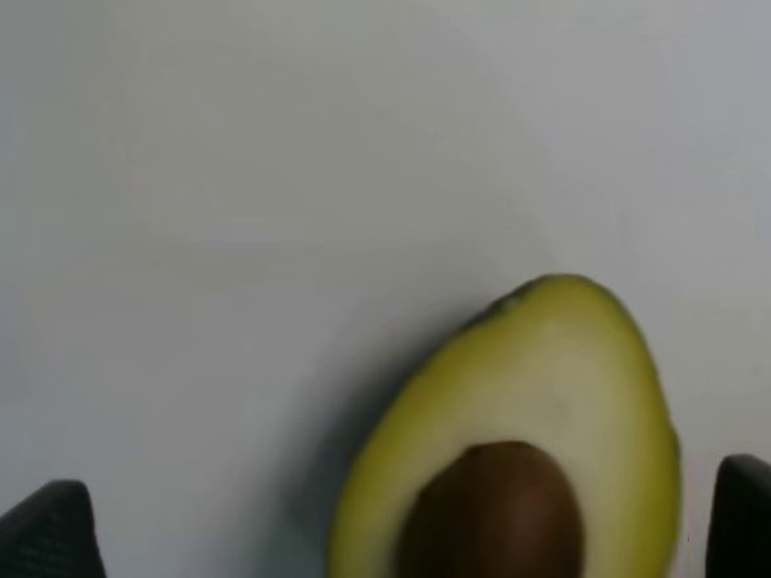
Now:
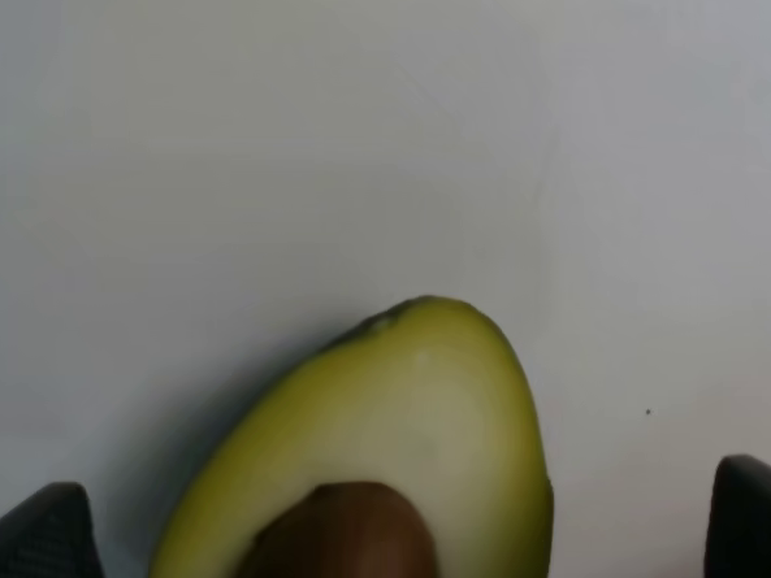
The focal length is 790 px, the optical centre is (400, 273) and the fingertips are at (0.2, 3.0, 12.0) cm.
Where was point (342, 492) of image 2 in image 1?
[491, 451]
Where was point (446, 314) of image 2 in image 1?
[567, 290]
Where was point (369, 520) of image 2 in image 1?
[517, 472]
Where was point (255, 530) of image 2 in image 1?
[418, 488]
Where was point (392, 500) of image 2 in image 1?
[534, 455]
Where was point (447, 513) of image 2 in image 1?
[584, 464]
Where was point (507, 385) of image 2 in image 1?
[629, 348]
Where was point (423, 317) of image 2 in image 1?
[546, 294]
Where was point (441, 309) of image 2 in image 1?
[562, 286]
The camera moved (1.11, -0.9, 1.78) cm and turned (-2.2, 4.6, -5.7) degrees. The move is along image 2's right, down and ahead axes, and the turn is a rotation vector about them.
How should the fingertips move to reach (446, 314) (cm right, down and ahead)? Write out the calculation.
In image 1: (567, 290)
Lens distortion: small
With the camera's turn undone = (567, 290) rotated by (2.2, -4.6, 5.7) degrees = (501, 273)
Parallax in x = 501 - 446 = 55 px
Pixels from centre = 501 - 400 = 101 px
Depth = (focal length * move right - pixels from centre * move ahead) / parallax = (790 * 1.11 - 101 * 1.78) / 55 = (876.9 - 179.78) / 55 = 697.12 / 55 = 12.7 cm
Right of the camera = (x - centre x) * depth / focal length = (446 - 400) * 12.7 / 790 = 0.7 cm
Down from the camera = (y - centre y) * depth / focal length = (314 - 273) * 12.7 / 790 = 0.7 cm
Offset = (right, down, depth) - fingertips = (0.7, 0.7, 12.7) - (0.2, 3.0, 12.0) = (0.5, -2.3, 0.7) cm
Between the fingers? no
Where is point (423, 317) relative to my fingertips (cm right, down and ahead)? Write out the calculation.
In image 1: (546, 294)
Lens distortion: small
With the camera's turn undone = (546, 294) rotated by (2.2, -4.6, 5.7) degrees = (480, 275)
Parallax in x = 480 - 423 = 57 px
Pixels from centre = 480 - 400 = 80 px
Depth = (focal length * move right - pixels from centre * move ahead) / parallax = (790 * 1.11 - 80 * 1.78) / 57 = (876.9 - 142.4) / 57 = 734.5 / 57 = 12.9 cm
Right of the camera = (x - centre x) * depth / focal length = (423 - 400) * 12.9 / 790 = 0.4 cm
Down from the camera = (y - centre y) * depth / focal length = (317 - 273) * 12.9 / 790 = 0.7 cm
Offset = (right, down, depth) - fingertips = (0.4, 0.7, 12.9) - (0.2, 3.0, 12.0) = (0.2, -2.3, 0.9) cm
Between the fingers? no
